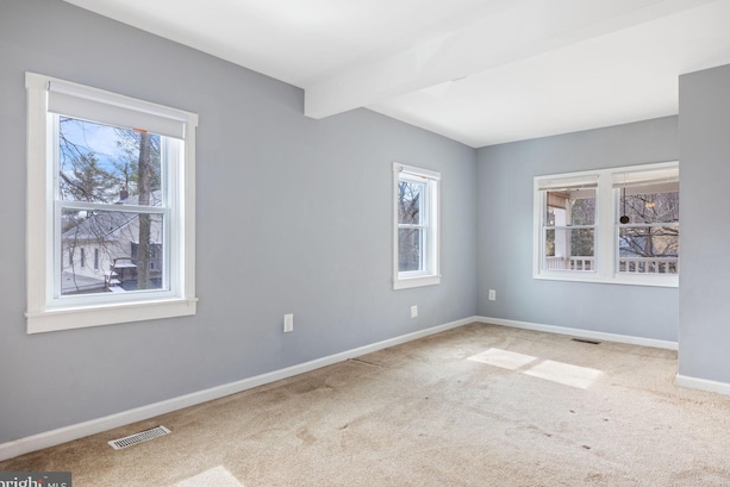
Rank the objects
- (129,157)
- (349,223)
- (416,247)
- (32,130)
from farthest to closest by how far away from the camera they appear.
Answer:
(416,247)
(349,223)
(129,157)
(32,130)

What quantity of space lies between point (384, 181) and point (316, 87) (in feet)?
4.21

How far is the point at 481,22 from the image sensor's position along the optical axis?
2548 mm

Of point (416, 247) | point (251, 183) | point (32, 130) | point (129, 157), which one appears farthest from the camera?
point (416, 247)

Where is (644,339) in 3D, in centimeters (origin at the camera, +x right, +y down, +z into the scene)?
(303, 104, 457)

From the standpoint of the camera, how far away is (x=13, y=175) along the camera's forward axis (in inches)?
87.1

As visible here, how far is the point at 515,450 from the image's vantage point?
2.29 meters

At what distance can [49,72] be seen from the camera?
2.33 metres

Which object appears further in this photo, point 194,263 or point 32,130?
point 194,263

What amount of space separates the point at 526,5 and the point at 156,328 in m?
2.94

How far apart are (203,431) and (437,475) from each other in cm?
139

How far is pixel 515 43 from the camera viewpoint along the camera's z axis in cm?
241

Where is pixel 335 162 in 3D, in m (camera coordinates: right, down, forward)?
(-0.27, -0.75, 3.93)

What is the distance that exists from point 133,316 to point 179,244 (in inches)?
21.0

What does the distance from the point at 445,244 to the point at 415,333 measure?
4.00 ft

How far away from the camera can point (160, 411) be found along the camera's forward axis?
2747 millimetres

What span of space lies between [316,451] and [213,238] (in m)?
1.60

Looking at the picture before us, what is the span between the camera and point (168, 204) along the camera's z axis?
2883mm

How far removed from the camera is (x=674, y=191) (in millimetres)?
4495

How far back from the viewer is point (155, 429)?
8.35ft

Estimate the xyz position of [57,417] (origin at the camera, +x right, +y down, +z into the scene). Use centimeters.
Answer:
(-169, 95, 236)

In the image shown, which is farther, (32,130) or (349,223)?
(349,223)
